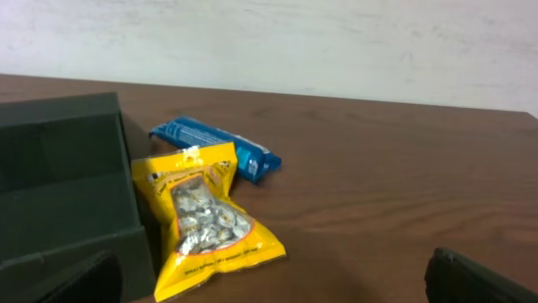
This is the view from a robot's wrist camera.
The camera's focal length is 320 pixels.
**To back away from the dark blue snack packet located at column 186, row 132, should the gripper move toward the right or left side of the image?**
Right.

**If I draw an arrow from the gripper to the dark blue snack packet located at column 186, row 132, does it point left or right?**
Left.

